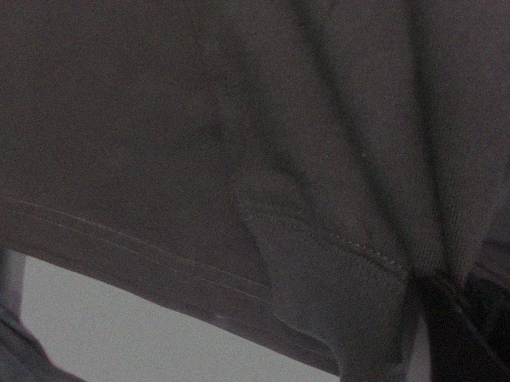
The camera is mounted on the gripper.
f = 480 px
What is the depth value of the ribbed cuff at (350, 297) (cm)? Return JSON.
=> {"value_cm": 15.3}
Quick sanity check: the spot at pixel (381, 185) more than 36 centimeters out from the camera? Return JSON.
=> {"value": false}
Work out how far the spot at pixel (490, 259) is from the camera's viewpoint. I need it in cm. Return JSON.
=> {"value_cm": 17.7}
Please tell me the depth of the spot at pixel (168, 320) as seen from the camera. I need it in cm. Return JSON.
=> {"value_cm": 22.9}
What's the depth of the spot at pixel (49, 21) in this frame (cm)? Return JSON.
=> {"value_cm": 18.9}
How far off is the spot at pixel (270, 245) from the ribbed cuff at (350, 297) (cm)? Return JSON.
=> {"value_cm": 3.7}
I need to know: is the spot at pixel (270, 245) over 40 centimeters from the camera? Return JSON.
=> {"value": false}
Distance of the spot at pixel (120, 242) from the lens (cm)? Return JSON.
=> {"value_cm": 21.8}
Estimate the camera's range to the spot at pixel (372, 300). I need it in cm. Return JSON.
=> {"value_cm": 14.6}
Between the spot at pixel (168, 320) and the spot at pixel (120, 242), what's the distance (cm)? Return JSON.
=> {"value_cm": 4.5}
